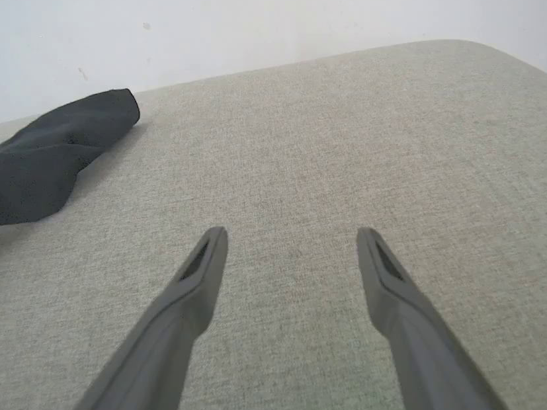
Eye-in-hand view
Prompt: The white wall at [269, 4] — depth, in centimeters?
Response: 46.5

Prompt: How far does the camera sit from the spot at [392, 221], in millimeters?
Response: 169

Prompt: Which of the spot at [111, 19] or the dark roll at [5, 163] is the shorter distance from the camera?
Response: dark roll at [5, 163]

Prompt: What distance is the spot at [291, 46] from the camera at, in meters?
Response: 0.507

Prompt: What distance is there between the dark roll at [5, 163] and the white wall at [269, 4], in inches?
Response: 16.1

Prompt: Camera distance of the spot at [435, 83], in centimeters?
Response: 28.0

